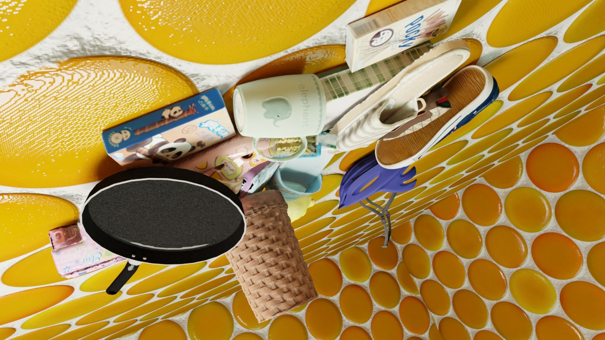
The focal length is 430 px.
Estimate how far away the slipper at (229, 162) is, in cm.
64.2
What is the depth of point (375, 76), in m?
0.647
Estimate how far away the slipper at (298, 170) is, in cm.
83.5
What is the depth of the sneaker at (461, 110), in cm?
92.1
